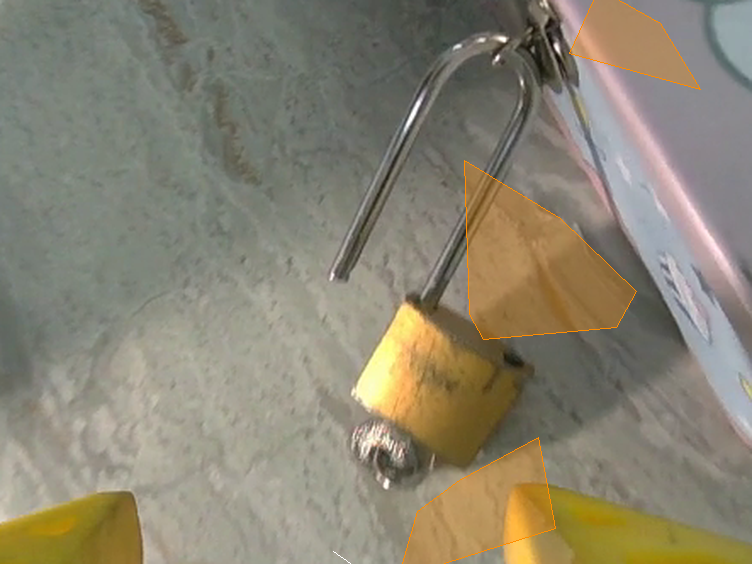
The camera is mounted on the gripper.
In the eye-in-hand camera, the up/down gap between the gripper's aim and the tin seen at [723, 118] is 6 cm up.
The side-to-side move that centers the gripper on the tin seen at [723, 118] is 4 cm to the right.
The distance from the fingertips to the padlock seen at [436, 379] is 5 cm.
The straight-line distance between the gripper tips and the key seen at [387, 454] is 6 cm.
